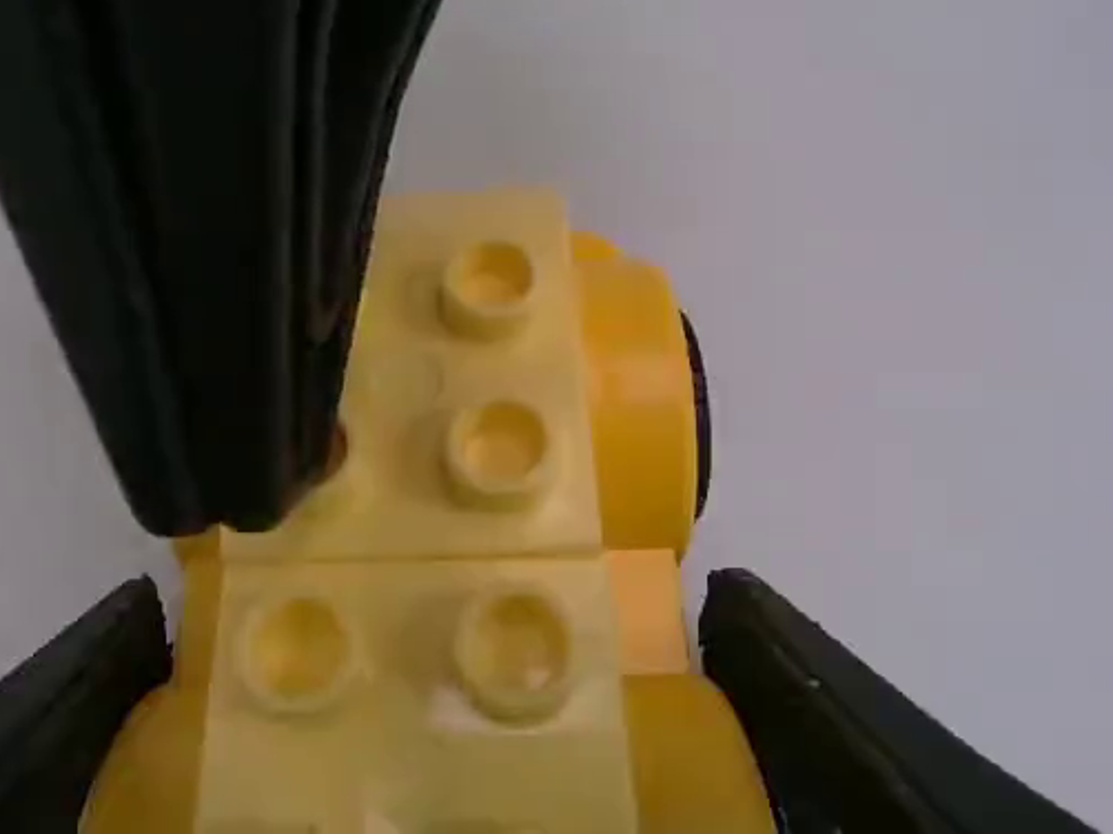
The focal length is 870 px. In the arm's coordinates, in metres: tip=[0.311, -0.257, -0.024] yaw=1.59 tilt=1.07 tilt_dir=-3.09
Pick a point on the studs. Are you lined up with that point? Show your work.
Studs: pixel (499, 451)
Going straight down, the gripper lands at: (438, 624)
Error right in the image: about 0.007 m
Error up in the image: about 0.004 m
Image right, in the arm's axes = (cos(yaw), sin(yaw)) = (cos(1.59), sin(1.59)) = (-0.019, 1.000)
Image up, in the arm's axes = (-sin(yaw), cos(yaw)) = (-1.000, -0.019)
Move = error right * image right + error up * image up = 0.007 * (-0.019, 1.000) + 0.004 * (-1.000, -0.019) = (-0.004, 0.007) m
Target = tip + move = (0.311, -0.257) + (-0.004, 0.007) = (0.307, -0.250) m
Distance to move = sqrt((-0.004)^2 + 0.007^2) = 0.008 m
Lined up (within 0.02 m)? 0.008 < 0.02, so yes
